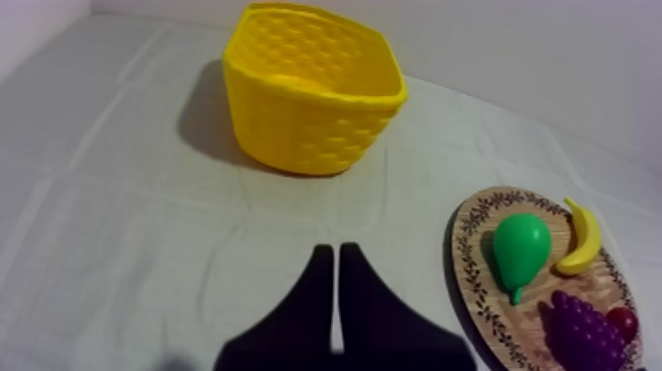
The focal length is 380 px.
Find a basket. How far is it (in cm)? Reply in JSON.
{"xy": [315, 42], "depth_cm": 51.9}
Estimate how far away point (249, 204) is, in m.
0.371
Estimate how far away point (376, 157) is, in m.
0.495
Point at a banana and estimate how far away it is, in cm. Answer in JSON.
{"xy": [573, 264], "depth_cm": 40.7}
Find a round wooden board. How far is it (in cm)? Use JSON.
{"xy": [508, 325], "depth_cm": 33.4}
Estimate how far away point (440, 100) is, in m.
0.700
